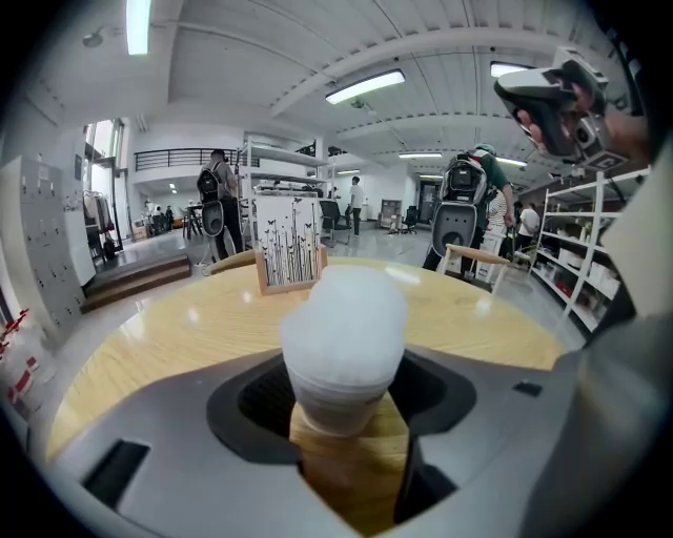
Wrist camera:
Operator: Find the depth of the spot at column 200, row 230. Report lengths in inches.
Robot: The camera is 121.4 in from the spot at column 200, row 230.
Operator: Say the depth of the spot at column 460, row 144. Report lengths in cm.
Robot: 291.3 cm, roughly.
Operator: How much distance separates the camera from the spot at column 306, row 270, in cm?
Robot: The spot at column 306, row 270 sits about 23.5 cm away.
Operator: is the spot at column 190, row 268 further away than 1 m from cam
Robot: Yep
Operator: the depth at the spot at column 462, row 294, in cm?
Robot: Close to 23.7 cm.
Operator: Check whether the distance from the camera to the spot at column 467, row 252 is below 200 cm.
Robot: Yep
